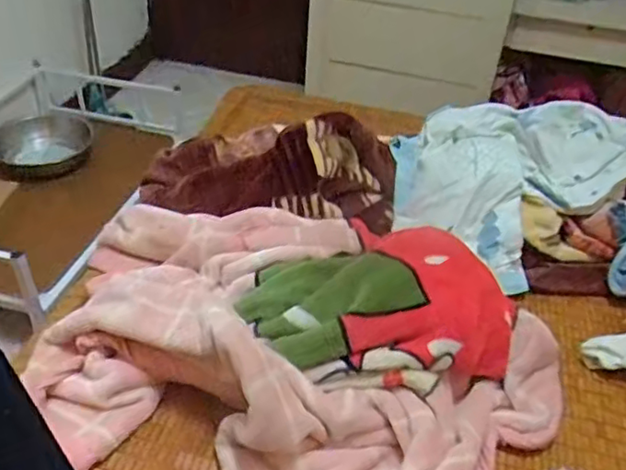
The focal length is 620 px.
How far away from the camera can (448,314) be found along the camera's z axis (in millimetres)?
1055

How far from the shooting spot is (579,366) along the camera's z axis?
1212 mm

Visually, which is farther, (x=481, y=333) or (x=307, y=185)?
(x=307, y=185)

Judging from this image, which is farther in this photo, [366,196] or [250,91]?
[250,91]

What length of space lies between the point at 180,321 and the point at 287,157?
55.7cm

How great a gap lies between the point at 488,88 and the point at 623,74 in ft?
1.70

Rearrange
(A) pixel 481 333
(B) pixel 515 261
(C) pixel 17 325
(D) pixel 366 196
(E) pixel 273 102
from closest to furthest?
(A) pixel 481 333 < (B) pixel 515 261 < (D) pixel 366 196 < (C) pixel 17 325 < (E) pixel 273 102

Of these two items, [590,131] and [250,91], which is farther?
[250,91]

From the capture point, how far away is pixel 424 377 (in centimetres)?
100.7

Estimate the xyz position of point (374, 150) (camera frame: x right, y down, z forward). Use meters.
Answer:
(0.150, -0.206, 1.520)

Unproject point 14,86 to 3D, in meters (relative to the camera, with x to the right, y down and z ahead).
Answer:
(-1.118, -0.557, 2.331)

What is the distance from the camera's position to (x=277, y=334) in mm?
1030

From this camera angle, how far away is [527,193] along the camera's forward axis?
140.1 centimetres

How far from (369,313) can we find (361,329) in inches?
1.41

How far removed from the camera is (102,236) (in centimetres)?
139.9

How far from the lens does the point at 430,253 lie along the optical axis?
115.3 centimetres

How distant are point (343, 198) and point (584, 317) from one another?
1.995 feet

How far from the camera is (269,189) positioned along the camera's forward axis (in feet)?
4.50

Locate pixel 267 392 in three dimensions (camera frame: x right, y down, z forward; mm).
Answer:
(-66, 228, 906)

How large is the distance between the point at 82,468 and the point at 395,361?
51.1 cm

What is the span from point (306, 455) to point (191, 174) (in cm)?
74.0

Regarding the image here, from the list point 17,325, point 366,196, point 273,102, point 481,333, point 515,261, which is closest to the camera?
point 481,333

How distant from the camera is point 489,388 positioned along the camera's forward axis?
1.09 meters
